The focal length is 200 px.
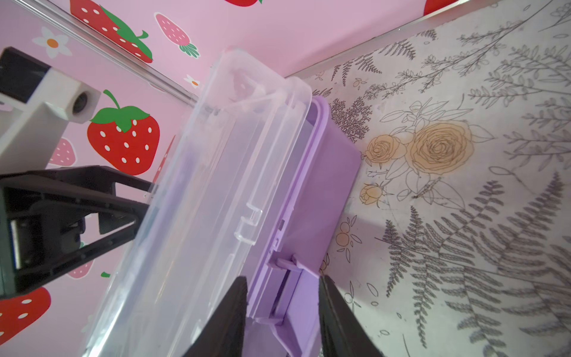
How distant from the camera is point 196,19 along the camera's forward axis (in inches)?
13.90

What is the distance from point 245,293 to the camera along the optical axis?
92 millimetres

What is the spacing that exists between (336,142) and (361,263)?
91mm

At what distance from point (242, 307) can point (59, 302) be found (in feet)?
2.54

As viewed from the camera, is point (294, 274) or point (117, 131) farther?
point (117, 131)

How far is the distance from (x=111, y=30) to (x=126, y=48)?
0.183 feet

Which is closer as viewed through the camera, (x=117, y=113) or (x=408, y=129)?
(x=408, y=129)

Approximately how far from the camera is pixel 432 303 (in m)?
0.12

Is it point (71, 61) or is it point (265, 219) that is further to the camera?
point (71, 61)

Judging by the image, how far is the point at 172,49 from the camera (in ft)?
1.53

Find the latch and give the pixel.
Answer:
[287,297]

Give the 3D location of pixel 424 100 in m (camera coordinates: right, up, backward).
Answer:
(0.119, 0.057, -0.167)

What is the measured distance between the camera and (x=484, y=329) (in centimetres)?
10.3

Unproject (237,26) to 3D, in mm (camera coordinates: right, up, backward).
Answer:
(-74, 228, -332)

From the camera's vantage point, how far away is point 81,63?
51.9cm

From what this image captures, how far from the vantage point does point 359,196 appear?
179 millimetres

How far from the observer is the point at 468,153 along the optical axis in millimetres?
133

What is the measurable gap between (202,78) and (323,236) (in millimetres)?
529
